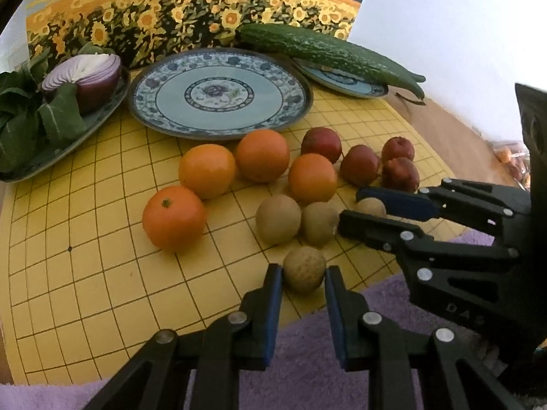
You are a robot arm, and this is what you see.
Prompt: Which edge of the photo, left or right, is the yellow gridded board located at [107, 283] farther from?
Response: Right.

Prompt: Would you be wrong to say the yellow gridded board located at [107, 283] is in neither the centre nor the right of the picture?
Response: No.

